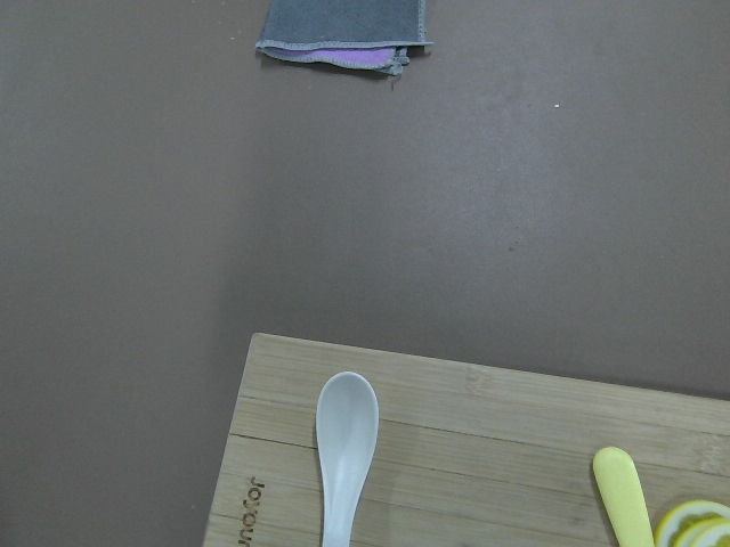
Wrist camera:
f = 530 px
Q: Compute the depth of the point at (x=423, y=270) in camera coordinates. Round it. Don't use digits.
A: Fourteen inches
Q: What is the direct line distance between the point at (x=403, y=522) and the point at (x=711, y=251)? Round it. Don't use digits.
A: Eleven inches
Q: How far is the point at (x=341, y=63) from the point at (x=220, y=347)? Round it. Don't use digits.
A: Nine inches
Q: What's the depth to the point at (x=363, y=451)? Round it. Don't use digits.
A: Twelve inches
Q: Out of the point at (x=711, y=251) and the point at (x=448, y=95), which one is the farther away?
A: The point at (x=448, y=95)
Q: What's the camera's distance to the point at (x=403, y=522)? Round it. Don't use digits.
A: Twelve inches
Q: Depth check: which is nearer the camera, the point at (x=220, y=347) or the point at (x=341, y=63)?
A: The point at (x=220, y=347)
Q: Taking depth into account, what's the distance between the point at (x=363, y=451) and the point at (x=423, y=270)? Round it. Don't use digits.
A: Five inches
